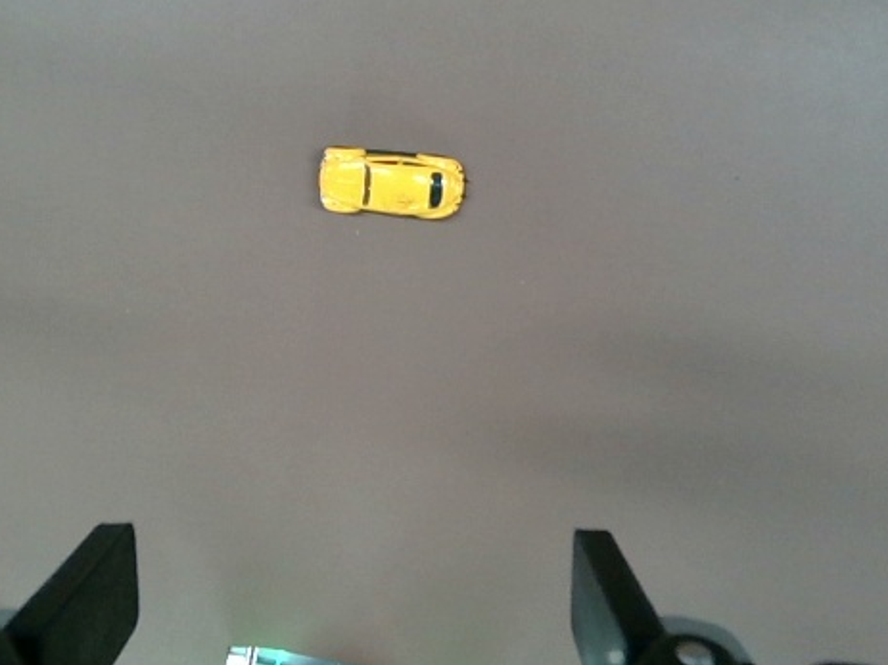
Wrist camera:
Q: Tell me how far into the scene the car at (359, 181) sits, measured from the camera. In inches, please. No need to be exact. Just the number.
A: 21
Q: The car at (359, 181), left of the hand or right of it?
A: left
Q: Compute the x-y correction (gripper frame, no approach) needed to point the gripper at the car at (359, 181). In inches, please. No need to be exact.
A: 1 to the left, then 3 up
